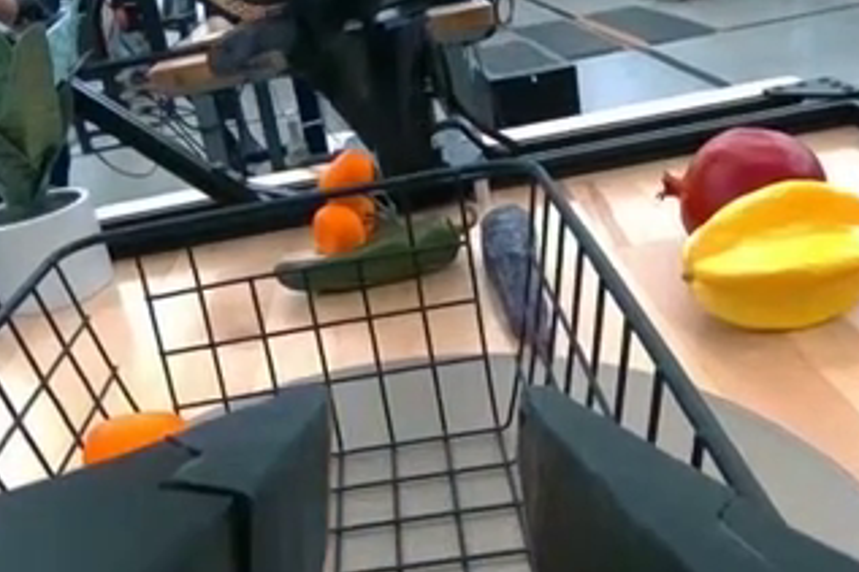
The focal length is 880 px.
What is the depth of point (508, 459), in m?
0.404
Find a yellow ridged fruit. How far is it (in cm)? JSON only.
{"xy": [789, 250], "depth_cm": 43.6}
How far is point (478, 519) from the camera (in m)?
0.371
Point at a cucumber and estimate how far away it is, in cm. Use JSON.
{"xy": [386, 264], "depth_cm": 59.3}
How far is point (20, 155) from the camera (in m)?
0.683
